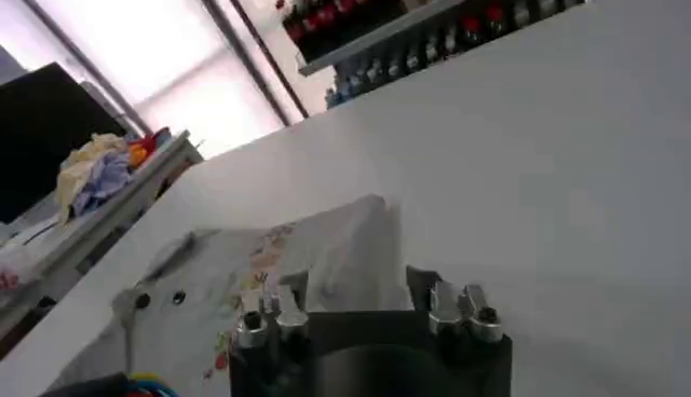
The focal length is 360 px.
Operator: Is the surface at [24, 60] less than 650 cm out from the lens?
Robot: yes
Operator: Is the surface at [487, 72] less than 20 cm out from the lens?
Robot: no
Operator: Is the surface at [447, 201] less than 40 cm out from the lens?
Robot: yes
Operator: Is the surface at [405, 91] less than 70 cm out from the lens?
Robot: yes
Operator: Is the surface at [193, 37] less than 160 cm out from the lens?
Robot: no
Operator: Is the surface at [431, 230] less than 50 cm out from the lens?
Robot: yes
